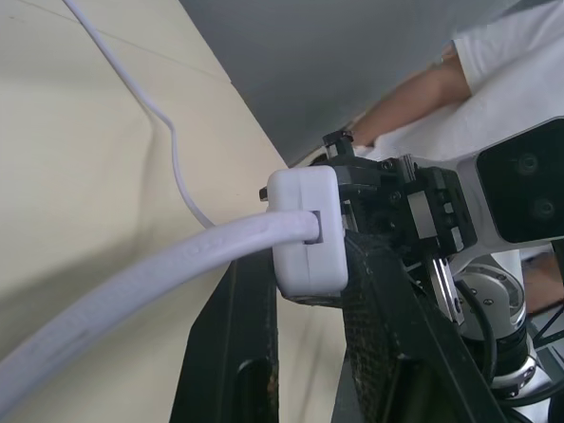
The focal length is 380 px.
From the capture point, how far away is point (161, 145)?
0.971 feet

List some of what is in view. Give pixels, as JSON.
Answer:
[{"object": "thin white cord", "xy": [142, 274]}]

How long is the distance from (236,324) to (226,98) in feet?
1.547

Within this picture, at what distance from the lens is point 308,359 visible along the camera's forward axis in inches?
12.15

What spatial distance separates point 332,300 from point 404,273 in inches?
0.98

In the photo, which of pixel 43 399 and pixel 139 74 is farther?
pixel 139 74

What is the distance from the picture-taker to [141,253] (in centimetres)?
22.0

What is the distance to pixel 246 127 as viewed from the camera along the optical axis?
504 mm

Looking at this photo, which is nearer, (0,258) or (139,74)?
(0,258)

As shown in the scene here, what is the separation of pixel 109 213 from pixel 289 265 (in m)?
0.172

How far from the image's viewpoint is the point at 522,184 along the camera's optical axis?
145mm

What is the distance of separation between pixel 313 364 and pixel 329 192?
267mm

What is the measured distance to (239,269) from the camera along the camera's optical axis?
0.250ft

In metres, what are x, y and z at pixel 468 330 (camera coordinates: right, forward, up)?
(0.122, 0.246, -0.078)

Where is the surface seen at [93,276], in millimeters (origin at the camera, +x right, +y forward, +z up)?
(-94, 185, -33)

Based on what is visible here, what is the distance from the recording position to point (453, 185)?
0.523 ft

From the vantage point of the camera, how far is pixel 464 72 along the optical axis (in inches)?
29.98

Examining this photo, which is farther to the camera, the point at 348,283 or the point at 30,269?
the point at 30,269
